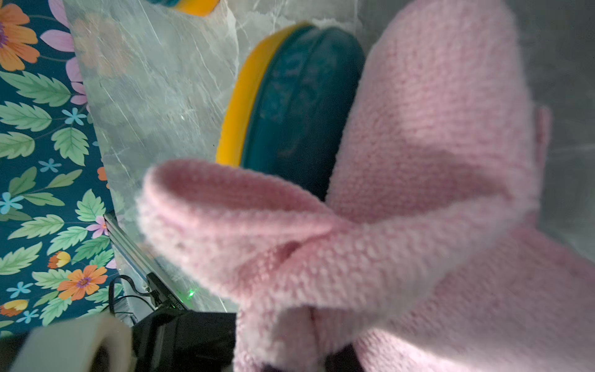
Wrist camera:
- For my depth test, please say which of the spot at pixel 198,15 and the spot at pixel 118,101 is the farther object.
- The spot at pixel 118,101
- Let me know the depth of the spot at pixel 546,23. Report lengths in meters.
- About 0.078 m
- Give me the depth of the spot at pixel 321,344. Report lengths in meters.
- About 0.061 m
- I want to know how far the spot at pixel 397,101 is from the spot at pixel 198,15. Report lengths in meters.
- About 0.177 m
